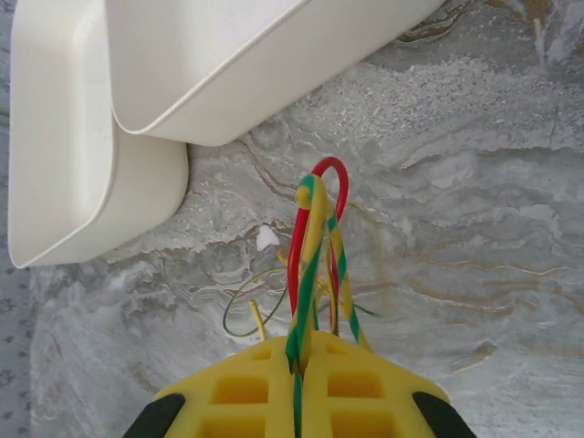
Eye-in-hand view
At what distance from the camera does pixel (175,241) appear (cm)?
33.0 centimeters
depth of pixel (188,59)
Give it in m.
0.323 meters
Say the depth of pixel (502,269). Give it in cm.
16.5 centimeters
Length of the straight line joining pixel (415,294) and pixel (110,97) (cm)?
24.7 centimeters
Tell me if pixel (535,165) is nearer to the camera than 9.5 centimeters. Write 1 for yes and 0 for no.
0
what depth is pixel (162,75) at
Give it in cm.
30.1 centimeters
